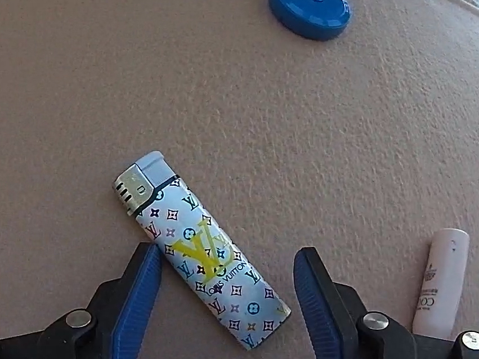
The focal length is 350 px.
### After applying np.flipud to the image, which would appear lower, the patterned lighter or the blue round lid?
The blue round lid

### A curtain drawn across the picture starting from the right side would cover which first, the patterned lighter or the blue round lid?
The blue round lid

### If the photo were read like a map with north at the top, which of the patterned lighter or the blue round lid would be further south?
The patterned lighter

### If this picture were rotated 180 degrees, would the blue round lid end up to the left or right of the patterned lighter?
Left

